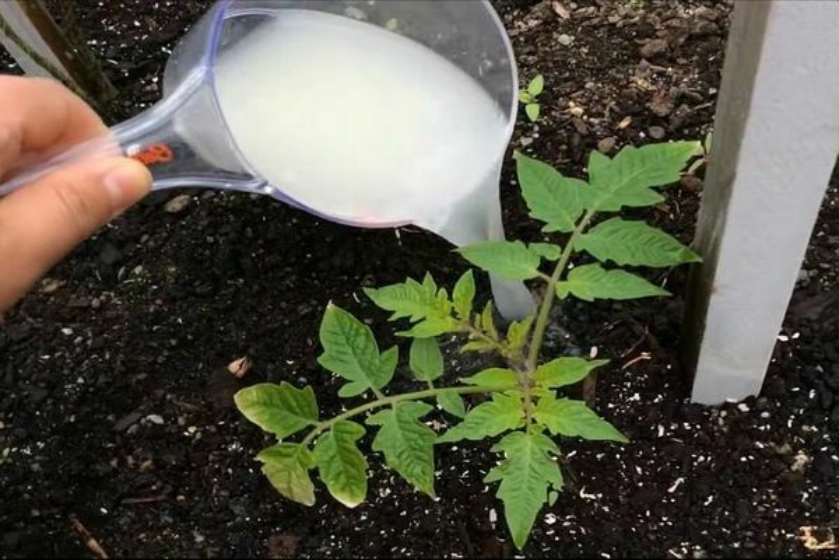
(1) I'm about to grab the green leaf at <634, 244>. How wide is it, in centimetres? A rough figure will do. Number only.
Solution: 2
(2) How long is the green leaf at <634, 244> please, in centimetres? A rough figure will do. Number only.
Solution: 6
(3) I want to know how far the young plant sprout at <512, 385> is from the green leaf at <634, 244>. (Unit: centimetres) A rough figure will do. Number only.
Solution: 9
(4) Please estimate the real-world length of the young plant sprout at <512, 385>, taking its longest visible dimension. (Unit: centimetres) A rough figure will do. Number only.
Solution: 26
